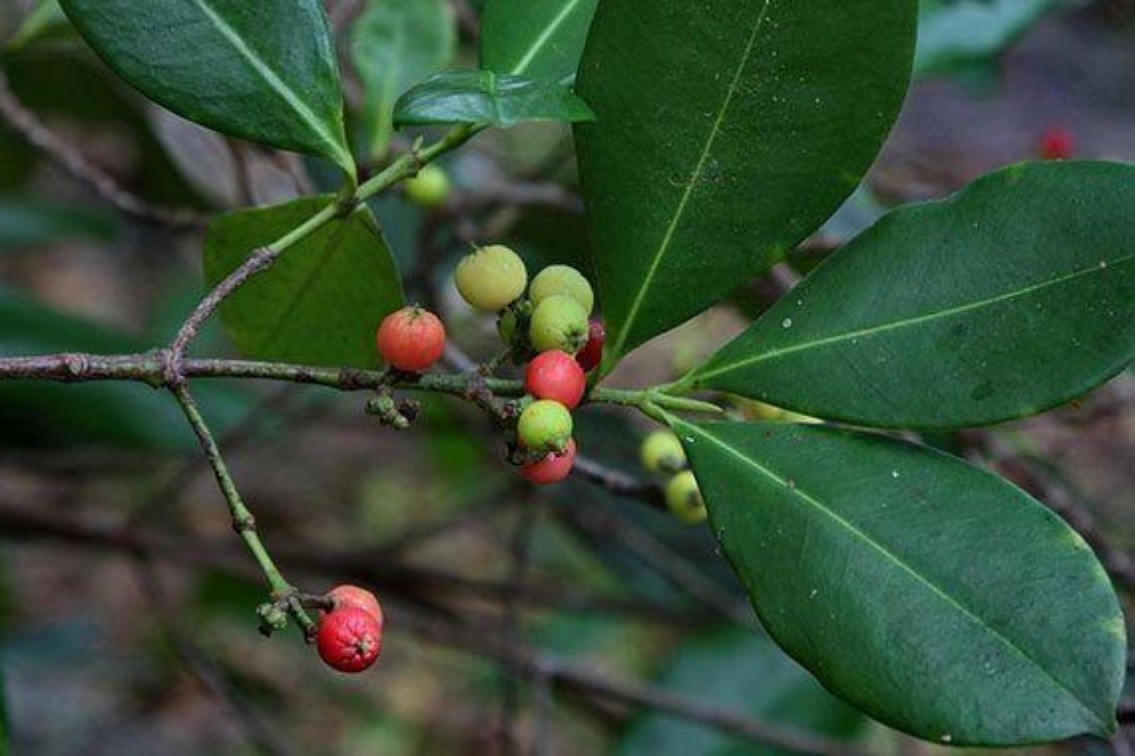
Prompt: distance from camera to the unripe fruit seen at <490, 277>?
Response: about 29.5 cm

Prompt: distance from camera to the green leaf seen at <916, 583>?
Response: about 27.3 cm

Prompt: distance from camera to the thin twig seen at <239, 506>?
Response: about 27.5 cm

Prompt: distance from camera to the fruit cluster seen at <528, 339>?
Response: about 29.6 cm

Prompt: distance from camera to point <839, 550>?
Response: about 27.9 cm

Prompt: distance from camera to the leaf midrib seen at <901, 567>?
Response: about 27.5 cm

